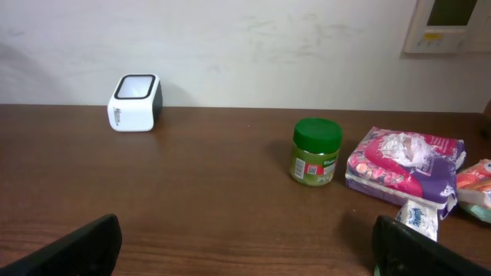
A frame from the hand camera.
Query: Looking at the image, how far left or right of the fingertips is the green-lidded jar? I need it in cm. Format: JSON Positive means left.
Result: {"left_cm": -9.8}
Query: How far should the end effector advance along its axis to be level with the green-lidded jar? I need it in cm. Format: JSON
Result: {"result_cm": 23.3}
